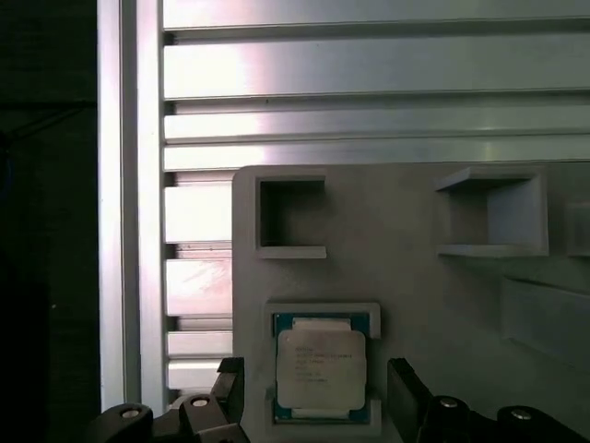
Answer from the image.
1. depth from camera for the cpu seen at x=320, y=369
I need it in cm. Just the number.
17.6
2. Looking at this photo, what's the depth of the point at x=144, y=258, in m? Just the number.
0.203
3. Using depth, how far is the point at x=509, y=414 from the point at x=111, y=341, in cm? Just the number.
19.0
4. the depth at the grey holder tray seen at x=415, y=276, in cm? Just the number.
19.2
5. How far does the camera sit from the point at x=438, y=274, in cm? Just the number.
19.2
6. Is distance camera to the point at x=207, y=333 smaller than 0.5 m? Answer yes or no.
yes
